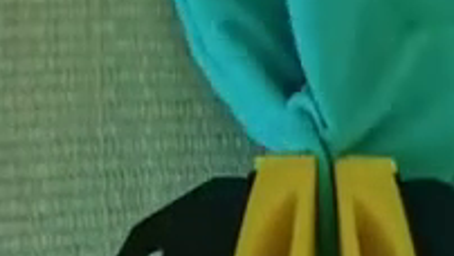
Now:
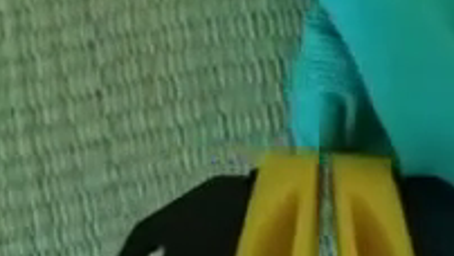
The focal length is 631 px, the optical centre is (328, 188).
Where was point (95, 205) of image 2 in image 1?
out of view
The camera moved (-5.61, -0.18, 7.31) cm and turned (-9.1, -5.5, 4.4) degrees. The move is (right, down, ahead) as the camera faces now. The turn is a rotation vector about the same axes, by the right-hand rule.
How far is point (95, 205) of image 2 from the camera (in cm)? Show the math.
Same point in image 1: out of view, so can't triangulate
Depth by eye ≈ 21.1 cm
